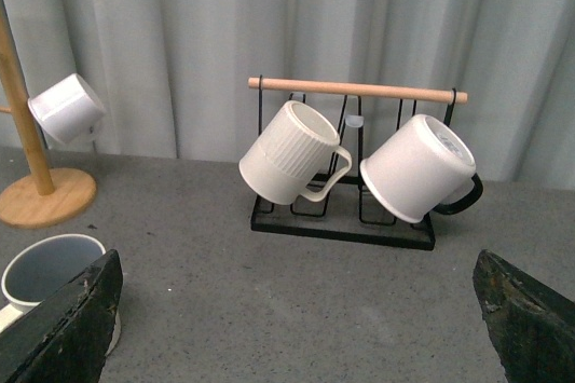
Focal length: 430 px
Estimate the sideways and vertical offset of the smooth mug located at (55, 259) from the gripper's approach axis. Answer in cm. left 19 cm; down 20 cm
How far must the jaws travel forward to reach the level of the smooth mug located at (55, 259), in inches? 9 in
